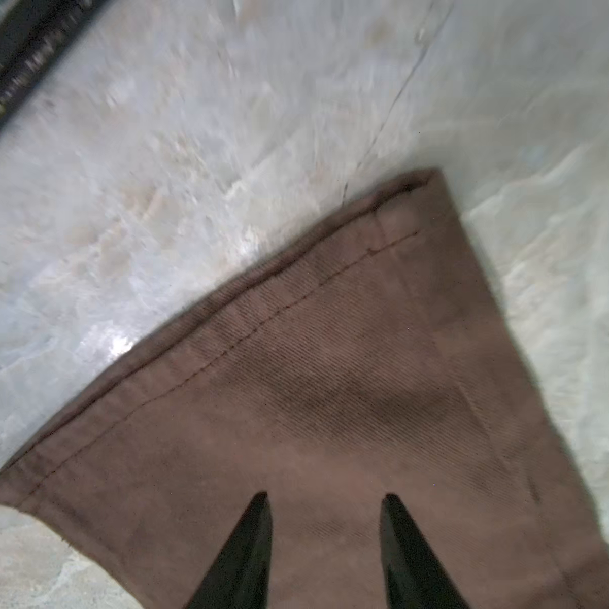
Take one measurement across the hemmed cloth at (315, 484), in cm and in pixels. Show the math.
Physical size ≈ 21.8 cm
Edges: (114, 578), (534, 384)
Size in pixels = √((534 − 114)² + (578 − 384)²) = 463 px
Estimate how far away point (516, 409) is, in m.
0.144
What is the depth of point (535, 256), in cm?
12.4
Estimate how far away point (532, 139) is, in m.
0.112
